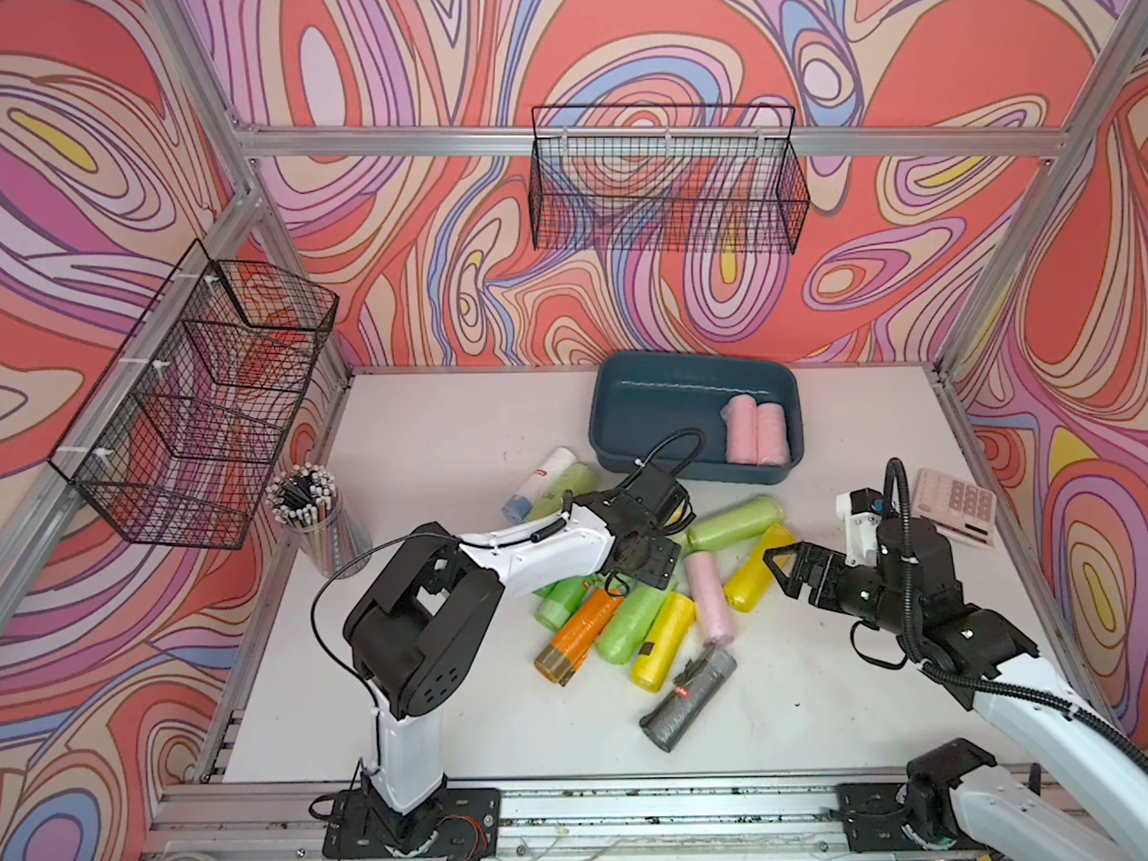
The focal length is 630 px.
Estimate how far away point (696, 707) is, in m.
0.808
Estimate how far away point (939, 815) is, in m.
0.663
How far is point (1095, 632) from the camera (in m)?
0.897
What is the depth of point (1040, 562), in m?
1.015
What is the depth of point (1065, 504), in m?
0.943
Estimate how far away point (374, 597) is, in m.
0.511
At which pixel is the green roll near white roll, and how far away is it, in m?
(575, 478), 1.000 m
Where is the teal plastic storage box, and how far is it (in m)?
(631, 392), 1.182 m
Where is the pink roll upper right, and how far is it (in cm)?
(740, 414), 109.6 cm
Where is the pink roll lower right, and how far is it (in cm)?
(772, 444), 106.6 cm
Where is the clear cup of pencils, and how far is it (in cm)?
(306, 497), 87.1 cm
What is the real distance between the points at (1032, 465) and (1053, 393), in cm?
12.3
